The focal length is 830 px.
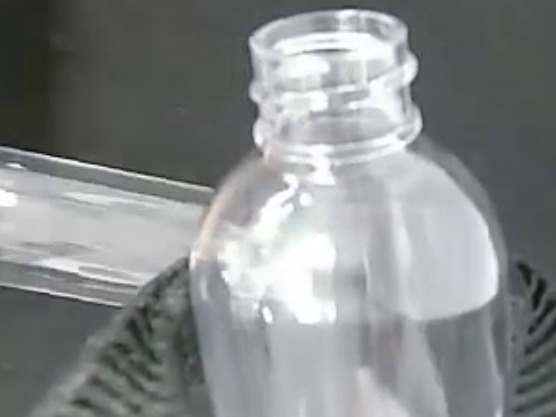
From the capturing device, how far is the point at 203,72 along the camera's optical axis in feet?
0.964

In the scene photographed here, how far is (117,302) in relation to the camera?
0.947 feet

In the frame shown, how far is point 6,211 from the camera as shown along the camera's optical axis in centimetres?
28.0

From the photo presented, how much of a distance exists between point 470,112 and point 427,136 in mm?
19

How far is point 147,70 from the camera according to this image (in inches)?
11.54

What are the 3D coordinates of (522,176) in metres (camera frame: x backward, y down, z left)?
(-0.298, -0.012, -0.090)

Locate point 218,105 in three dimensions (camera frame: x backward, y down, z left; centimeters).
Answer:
(-29.4, -3.6, 2.1)

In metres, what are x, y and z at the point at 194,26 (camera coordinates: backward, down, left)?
(-0.294, -0.064, 0.029)

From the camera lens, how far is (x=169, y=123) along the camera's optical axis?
0.961 ft

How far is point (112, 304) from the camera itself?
0.290 meters

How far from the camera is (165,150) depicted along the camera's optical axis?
29.3 cm

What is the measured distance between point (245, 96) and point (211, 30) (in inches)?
1.02

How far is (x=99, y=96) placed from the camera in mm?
292

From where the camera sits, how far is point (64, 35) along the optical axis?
29.2 centimetres
